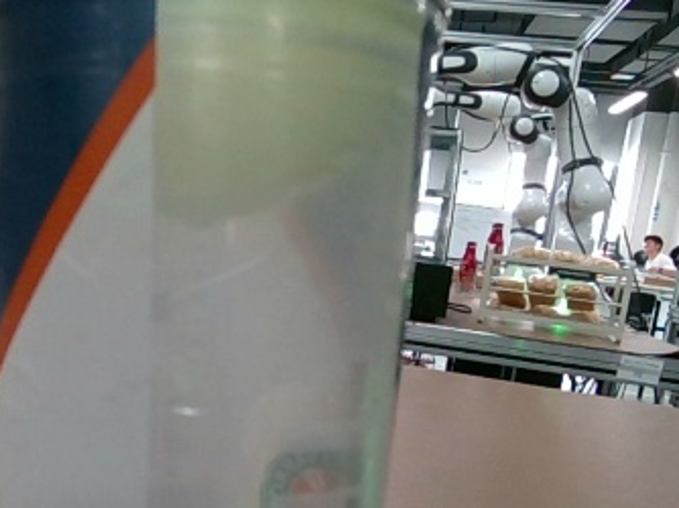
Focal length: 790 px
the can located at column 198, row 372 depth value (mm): 94
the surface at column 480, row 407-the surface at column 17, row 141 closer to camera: surface at column 17, row 141
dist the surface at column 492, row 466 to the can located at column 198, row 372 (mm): 594
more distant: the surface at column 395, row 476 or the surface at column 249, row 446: surface at column 395, row 476
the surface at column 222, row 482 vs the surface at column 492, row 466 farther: surface at column 492, row 466
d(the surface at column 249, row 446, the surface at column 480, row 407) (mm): 817
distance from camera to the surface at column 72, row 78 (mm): 92
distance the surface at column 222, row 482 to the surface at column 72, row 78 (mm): 52
